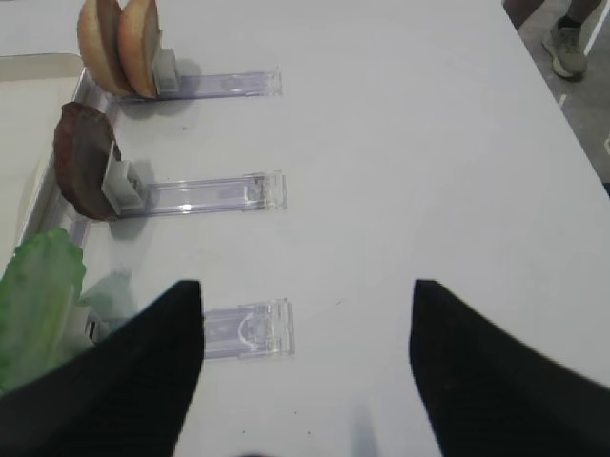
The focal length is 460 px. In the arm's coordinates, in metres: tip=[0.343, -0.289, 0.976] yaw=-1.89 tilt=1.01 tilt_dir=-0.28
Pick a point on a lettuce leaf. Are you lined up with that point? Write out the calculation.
Lettuce leaf: at (39, 296)
Spot straight below the gripper: (321, 452)
Gap right in the image ≈ -0.159 m
Gap up in the image ≈ 0.070 m
Image right, in the arm's axes = (cos(yaw), sin(yaw)) = (cos(-1.89), sin(-1.89)) = (-0.314, -0.949)
Image up, in the arm's axes = (-sin(yaw), cos(yaw)) = (0.949, -0.314)
Move = gap right · image right + gap up · image up = -0.159 · (-0.314, -0.949) + 0.070 · (0.949, -0.314) = (0.116, 0.129) m
Target = tip + move = (0.343, -0.289) + (0.116, 0.129) = (0.459, -0.160) m
Length of the move = √(0.116² + 0.129²) = 0.173 m
Lined up (within 0.02 m)? 0.173 ≥ 0.02, so no
